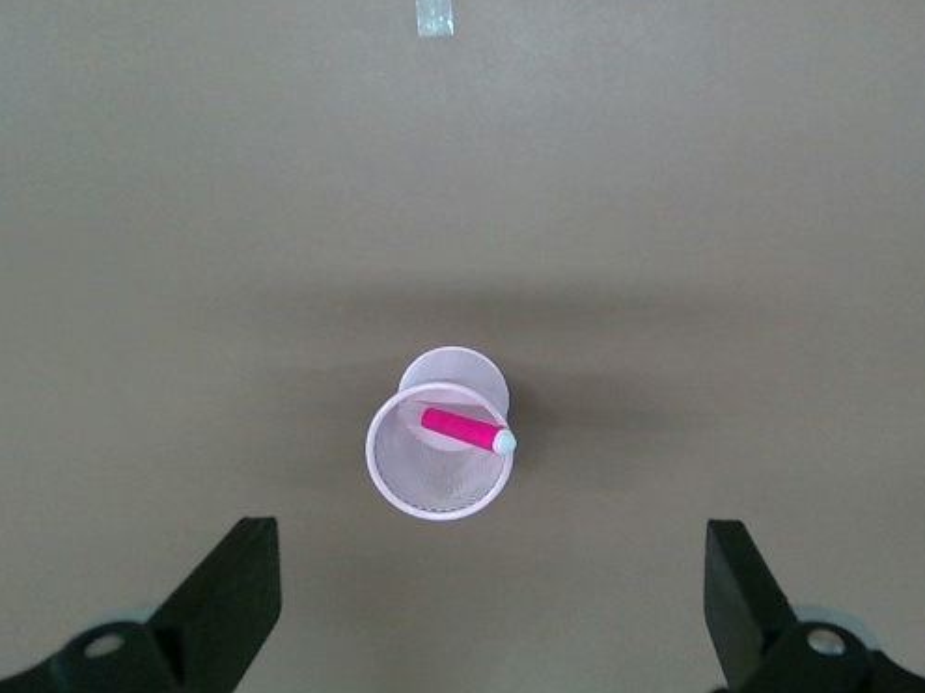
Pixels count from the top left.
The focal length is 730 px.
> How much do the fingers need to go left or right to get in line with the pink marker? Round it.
Left by 2 cm
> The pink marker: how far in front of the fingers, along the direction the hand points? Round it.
26 cm
